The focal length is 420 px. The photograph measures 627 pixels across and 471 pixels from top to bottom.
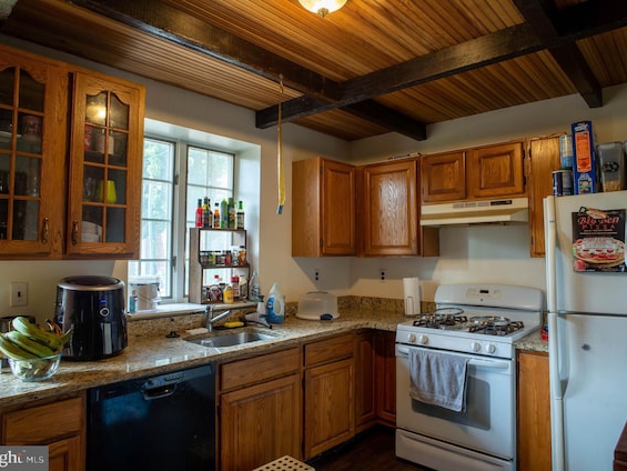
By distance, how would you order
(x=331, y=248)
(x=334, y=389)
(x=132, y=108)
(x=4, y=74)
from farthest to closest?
(x=331, y=248)
(x=334, y=389)
(x=132, y=108)
(x=4, y=74)

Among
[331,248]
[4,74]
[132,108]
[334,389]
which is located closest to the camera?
[4,74]

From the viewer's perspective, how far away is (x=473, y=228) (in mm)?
3182

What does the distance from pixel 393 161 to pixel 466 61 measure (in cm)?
127

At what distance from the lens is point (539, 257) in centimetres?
268

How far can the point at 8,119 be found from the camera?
1.88 m

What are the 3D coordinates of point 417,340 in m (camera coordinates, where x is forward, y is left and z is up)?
(2.68, -0.66, -0.67)

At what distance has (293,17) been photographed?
1.94 meters

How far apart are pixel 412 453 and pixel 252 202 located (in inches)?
81.2

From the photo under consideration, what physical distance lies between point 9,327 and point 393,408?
7.96 ft

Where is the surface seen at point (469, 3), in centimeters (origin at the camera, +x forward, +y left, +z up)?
(182, -68, 100)

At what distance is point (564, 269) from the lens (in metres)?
2.09

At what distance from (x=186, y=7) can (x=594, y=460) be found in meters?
2.80

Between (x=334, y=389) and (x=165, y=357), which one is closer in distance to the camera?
(x=165, y=357)

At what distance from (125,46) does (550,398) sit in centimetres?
283

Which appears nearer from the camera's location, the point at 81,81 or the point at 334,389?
the point at 81,81

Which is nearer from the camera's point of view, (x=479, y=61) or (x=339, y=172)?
(x=479, y=61)

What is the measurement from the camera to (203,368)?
208 cm

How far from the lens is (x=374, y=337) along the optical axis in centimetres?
317

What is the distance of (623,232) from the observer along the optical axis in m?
1.93

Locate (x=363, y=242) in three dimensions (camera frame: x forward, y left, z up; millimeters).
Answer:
(3519, -417, -60)

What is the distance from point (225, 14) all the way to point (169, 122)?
984 millimetres

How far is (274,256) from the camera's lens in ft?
10.9
